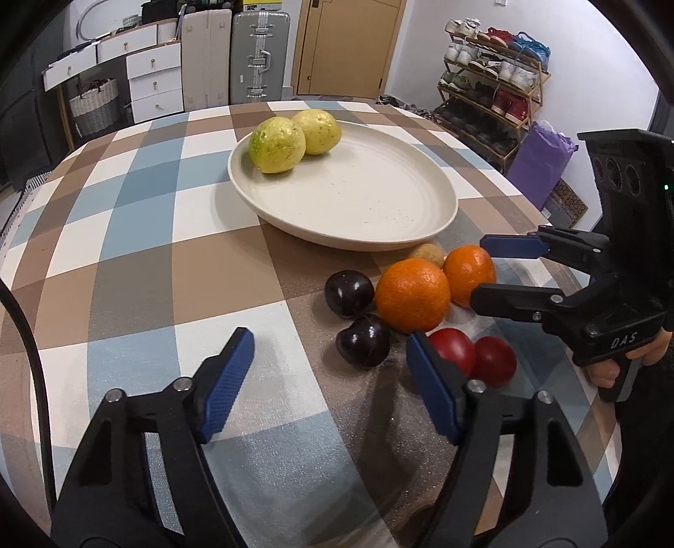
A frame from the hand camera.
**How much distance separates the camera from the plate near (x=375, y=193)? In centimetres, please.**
roughly 22.1 cm

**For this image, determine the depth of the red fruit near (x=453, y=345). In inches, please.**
roughly 4.3 in

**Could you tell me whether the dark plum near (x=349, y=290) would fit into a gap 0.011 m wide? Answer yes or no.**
no

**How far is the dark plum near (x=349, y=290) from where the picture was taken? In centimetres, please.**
roughly 13.0 cm

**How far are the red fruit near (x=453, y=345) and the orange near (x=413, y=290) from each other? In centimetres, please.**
roughly 3.4 cm

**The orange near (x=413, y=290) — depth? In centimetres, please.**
roughly 11.8 cm

